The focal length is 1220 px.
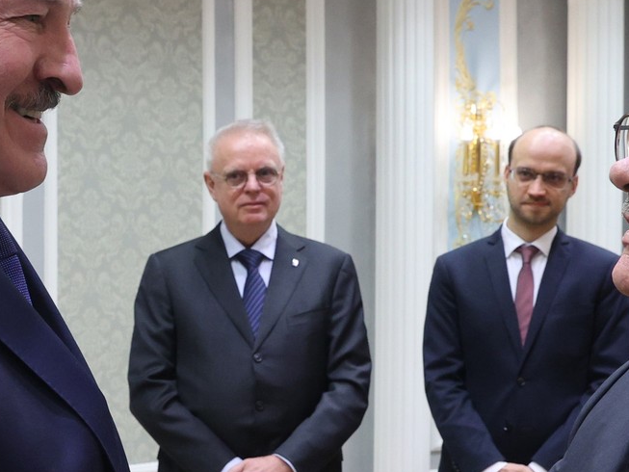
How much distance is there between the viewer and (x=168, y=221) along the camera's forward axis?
543 centimetres

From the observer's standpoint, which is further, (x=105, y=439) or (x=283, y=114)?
(x=283, y=114)

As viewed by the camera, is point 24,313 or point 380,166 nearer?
point 24,313

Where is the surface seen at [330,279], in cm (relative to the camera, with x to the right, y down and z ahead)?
(5, 14, 393)

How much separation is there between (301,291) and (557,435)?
35.7 inches

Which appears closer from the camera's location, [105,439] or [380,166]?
[105,439]

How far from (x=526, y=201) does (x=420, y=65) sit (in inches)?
73.7

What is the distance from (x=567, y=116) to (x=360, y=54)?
3.92ft

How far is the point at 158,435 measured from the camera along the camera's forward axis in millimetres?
3739

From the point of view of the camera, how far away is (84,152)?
5187 mm

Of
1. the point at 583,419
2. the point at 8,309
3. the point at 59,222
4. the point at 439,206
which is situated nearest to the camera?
the point at 8,309

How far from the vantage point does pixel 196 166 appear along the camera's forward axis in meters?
5.52

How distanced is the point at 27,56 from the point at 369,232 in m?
4.62

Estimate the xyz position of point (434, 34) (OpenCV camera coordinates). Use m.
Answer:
(0.60, -1.00, 6.14)

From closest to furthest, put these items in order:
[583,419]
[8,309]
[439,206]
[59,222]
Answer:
[8,309] → [583,419] → [59,222] → [439,206]

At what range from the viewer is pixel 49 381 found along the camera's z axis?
129cm

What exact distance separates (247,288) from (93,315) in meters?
1.49

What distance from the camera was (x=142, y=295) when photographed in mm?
3918

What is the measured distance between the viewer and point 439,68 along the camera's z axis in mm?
6118

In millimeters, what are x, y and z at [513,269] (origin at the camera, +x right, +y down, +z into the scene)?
(651, 110, 4022)

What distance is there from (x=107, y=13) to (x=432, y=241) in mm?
1891

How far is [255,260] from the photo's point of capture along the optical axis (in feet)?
12.9

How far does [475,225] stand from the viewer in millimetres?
6159
